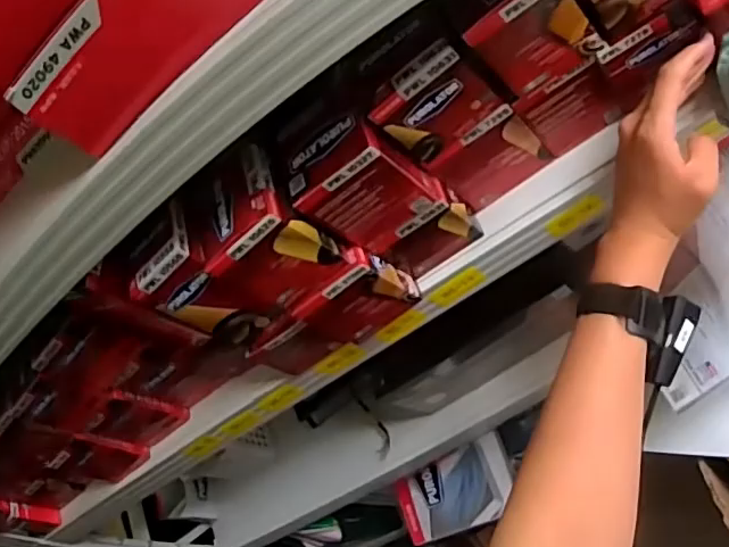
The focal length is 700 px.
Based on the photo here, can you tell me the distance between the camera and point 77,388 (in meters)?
0.600

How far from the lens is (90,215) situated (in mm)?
406

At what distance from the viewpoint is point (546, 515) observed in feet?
1.289

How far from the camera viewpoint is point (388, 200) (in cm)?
49.7

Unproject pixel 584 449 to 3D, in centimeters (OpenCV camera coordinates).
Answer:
(13.1, 11.2, 41.4)

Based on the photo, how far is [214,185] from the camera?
50.6 cm

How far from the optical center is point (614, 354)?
437 millimetres

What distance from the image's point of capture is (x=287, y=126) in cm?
50.7

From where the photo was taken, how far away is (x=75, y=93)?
1.161 ft

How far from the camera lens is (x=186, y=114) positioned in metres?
0.375
